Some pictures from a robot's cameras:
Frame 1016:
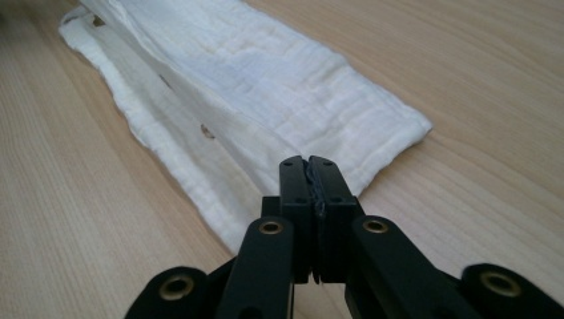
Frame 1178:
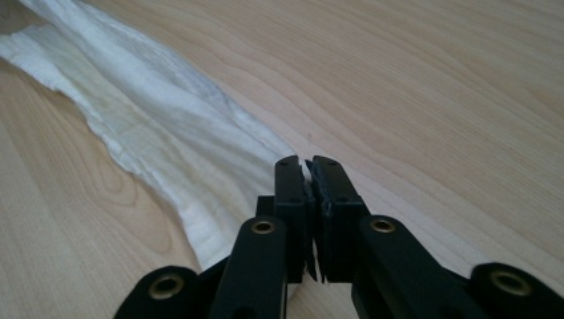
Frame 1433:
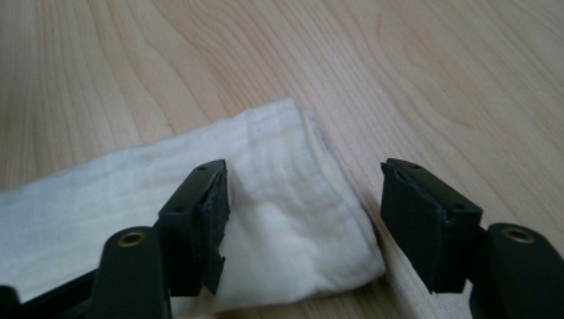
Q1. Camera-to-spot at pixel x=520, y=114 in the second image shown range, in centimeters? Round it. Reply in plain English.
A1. Maybe 19 cm.

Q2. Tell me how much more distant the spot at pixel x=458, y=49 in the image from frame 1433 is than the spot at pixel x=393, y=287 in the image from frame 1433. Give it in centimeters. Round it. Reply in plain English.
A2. 4 cm behind.

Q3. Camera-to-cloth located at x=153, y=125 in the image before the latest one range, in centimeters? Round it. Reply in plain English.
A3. 18 cm, roughly.

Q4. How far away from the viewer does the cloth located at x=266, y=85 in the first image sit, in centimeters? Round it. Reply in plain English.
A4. Depth: 20 cm.

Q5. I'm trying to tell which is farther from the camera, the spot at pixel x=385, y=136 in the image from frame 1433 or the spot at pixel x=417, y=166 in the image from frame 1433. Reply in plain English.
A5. I think the spot at pixel x=385, y=136 in the image from frame 1433.

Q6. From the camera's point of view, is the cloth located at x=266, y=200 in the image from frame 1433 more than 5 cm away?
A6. Yes.

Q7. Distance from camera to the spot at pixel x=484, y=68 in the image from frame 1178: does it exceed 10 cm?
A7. Yes.

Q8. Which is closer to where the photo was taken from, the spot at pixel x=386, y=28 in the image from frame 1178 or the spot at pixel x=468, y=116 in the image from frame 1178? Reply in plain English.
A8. That's the spot at pixel x=468, y=116 in the image from frame 1178.

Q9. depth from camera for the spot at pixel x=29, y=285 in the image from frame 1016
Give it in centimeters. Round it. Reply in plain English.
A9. Somewhere near 14 cm.

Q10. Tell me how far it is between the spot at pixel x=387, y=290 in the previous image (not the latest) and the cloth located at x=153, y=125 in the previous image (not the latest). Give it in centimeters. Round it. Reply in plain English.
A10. Close to 17 cm.

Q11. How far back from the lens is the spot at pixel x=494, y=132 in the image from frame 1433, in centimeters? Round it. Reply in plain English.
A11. Roughly 12 cm from the viewpoint.

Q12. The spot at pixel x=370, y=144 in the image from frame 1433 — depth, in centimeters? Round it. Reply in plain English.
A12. It's 12 cm away.

